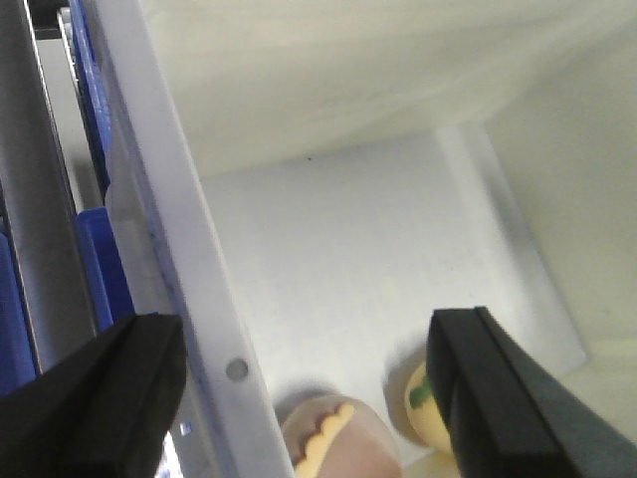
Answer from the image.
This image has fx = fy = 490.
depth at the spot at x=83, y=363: 88 mm.
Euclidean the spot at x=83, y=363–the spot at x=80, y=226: 254 mm.
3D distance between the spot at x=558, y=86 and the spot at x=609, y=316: 203 mm.
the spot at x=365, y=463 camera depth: 283 mm.
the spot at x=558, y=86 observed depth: 421 mm.
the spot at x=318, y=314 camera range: 373 mm.
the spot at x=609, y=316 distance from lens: 429 mm.
